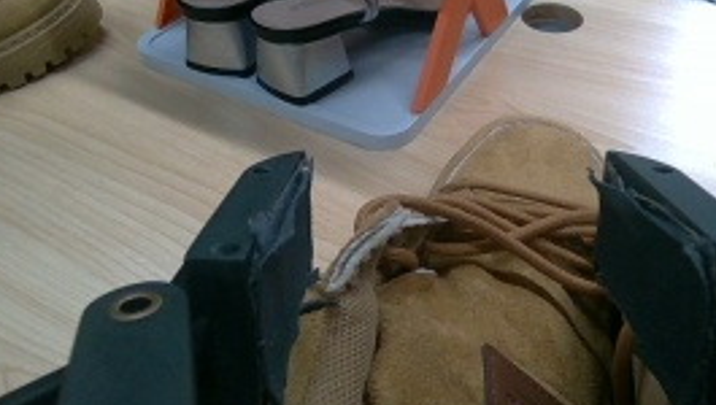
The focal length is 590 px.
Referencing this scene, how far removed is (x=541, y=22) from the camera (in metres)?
0.457

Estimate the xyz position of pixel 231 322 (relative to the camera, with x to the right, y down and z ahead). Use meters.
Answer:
(-0.015, 0.015, 0.075)

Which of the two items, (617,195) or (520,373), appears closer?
(617,195)

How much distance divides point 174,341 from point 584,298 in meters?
0.156

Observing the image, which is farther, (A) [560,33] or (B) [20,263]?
(A) [560,33]

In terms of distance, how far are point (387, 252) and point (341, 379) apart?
78 millimetres

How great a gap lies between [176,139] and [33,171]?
3.41 inches

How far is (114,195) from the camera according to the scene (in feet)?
1.168

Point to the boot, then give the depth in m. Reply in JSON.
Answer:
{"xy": [482, 365], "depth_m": 0.150}

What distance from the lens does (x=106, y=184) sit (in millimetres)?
364

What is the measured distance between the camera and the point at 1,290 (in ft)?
1.035

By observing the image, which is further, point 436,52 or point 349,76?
point 349,76

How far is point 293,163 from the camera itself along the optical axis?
0.098m

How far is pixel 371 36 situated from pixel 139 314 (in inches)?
15.83

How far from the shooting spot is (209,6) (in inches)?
14.93

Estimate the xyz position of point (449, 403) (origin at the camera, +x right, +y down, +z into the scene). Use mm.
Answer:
(20, 44, 129)

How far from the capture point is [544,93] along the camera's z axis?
0.392 m

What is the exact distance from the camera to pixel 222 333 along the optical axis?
76mm
